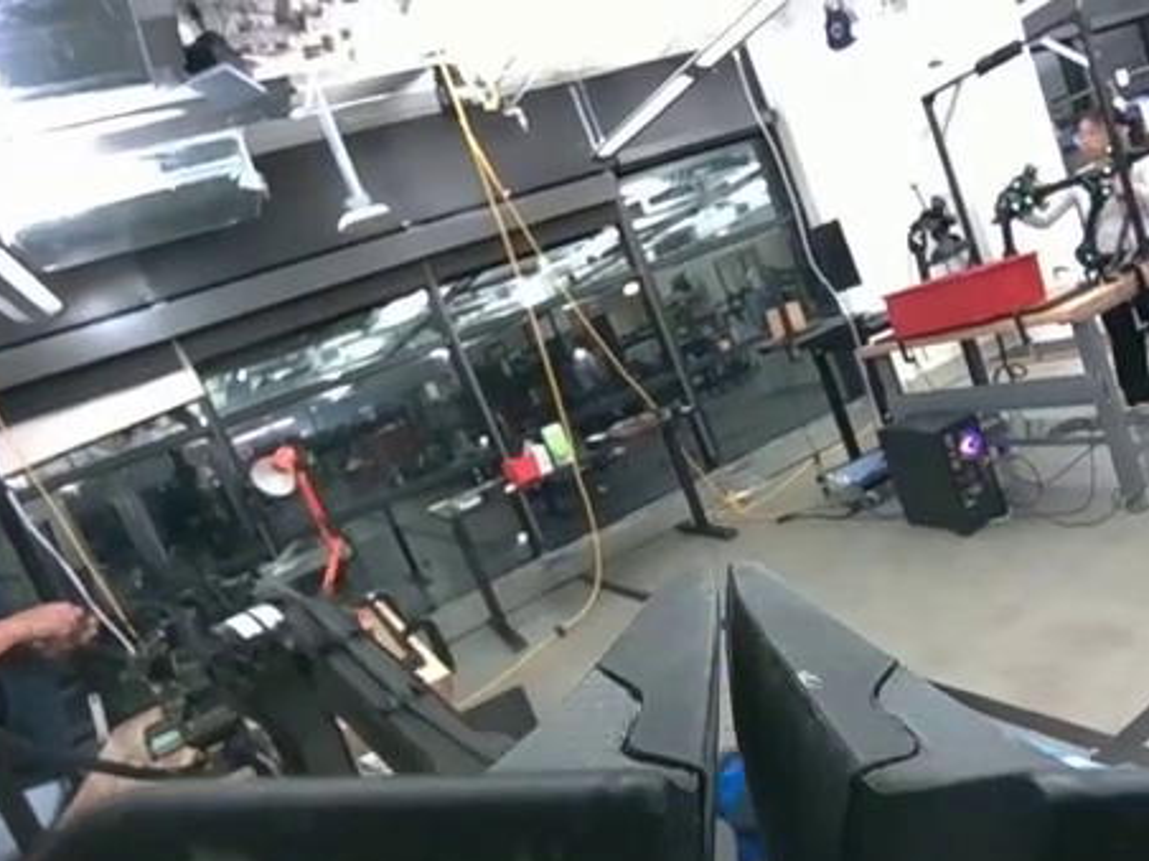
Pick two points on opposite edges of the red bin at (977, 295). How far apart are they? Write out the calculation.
Real size ≈ 68.3 cm
Edge pixels: (891, 319), (1041, 279)
Size in pixels = √((1041 - 891)² + (319 - 279)²) = 155 px
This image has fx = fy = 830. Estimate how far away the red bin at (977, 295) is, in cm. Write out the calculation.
Distance = focal length × real size / size in pixels = 830 × 68.3 / 155 = 365.7 cm
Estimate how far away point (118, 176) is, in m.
3.655
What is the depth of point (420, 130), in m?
5.098
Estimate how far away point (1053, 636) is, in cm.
258.0
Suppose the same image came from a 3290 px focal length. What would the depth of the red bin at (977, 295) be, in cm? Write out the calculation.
Distance = focal length × real size / size in pixels = 3290 × 68.3 / 155 = 1449.7 cm
